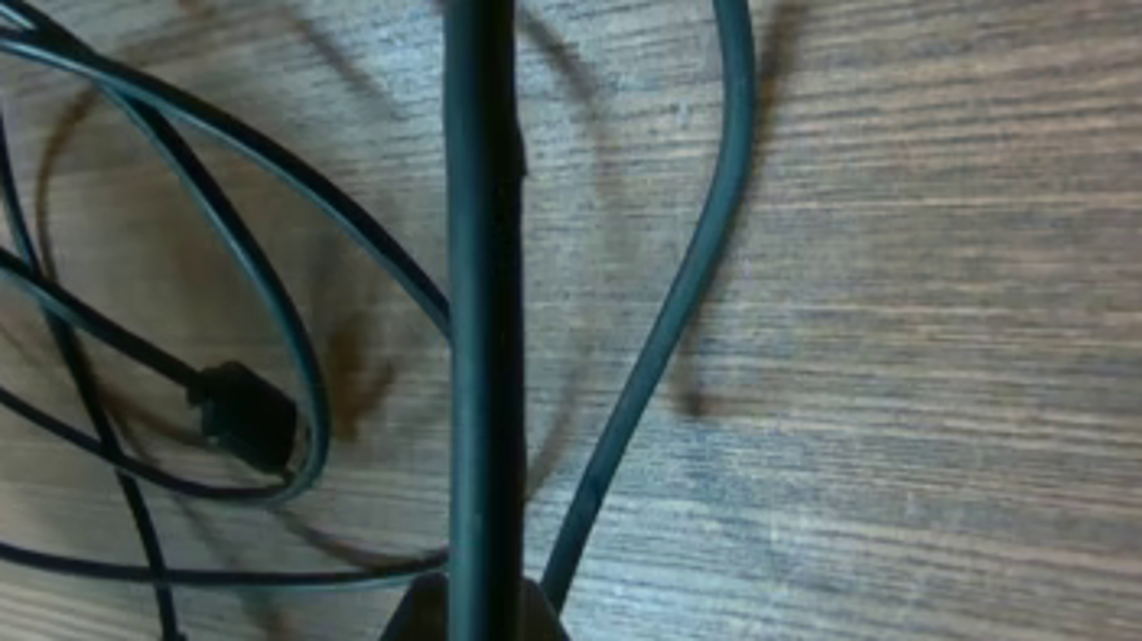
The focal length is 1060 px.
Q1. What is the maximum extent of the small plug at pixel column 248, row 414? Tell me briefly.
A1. I'd say 1 in.

